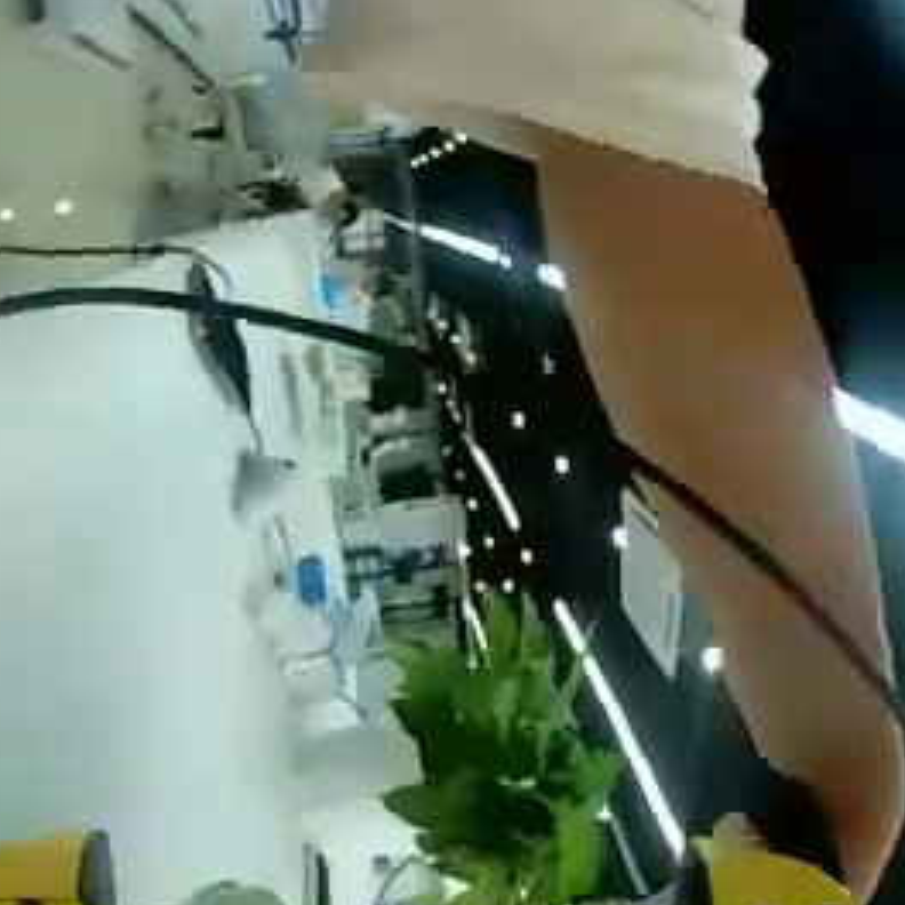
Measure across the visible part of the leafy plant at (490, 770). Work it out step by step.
Real span ≈ 18.3 cm
Opposite edges: (397, 816), (576, 729)
Span in pixels = sqrt((576 - 397)^2 + (816 - 729)^2) = 199 px
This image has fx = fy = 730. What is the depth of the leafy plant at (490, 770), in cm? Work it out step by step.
Distance from the camera = focal length * real span / span in pixels = 730 * 18.3 / 199 = 67.1 cm
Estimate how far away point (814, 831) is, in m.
0.19
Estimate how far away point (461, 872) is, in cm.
60.6
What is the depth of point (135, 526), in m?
0.38
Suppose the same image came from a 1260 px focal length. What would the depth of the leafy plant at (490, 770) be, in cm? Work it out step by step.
Distance from the camera = focal length * real span / span in pixels = 1260 * 18.3 / 199 = 115.9 cm
